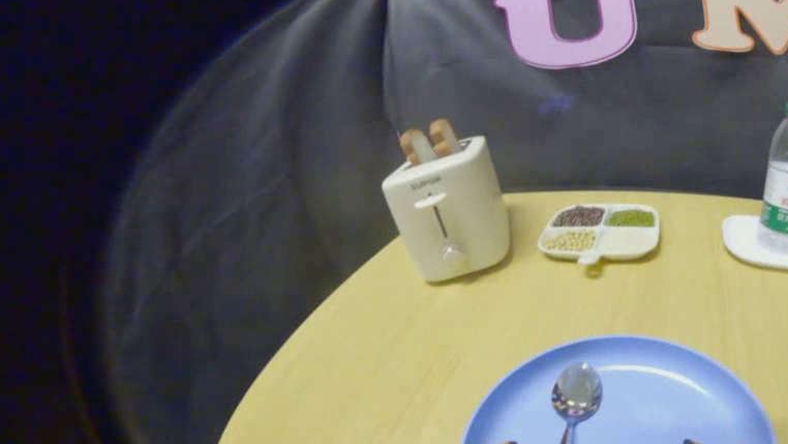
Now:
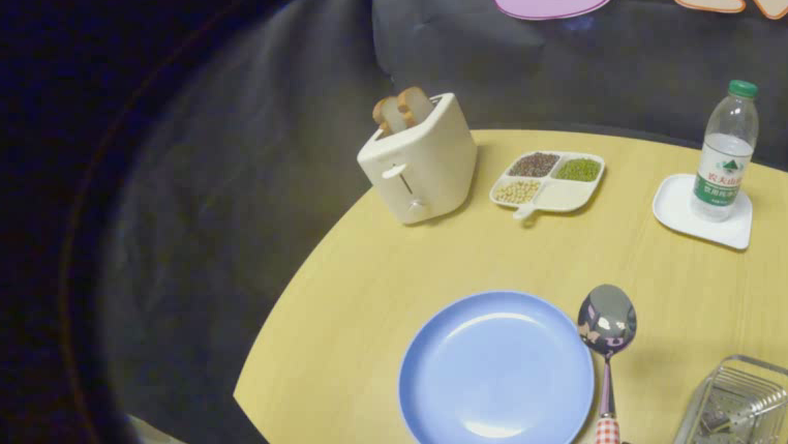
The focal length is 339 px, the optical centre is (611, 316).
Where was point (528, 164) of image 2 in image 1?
[573, 216]
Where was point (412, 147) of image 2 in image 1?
[453, 173]
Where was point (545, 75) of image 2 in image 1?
[568, 132]
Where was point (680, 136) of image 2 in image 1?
[711, 188]
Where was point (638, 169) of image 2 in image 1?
[690, 215]
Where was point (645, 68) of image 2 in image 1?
[670, 120]
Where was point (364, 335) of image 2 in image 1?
[387, 411]
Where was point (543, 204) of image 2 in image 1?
[608, 250]
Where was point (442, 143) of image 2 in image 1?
[481, 180]
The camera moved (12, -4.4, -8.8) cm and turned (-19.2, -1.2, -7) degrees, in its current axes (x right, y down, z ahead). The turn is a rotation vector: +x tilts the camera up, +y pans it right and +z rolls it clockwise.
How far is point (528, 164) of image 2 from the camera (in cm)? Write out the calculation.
Same point in image 1: (573, 216)
Lens distortion: too large to triangulate
Depth: about 50.6 cm
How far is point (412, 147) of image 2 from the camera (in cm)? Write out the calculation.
Same point in image 1: (453, 173)
Lens distortion: too large to triangulate
Depth: about 33.5 cm
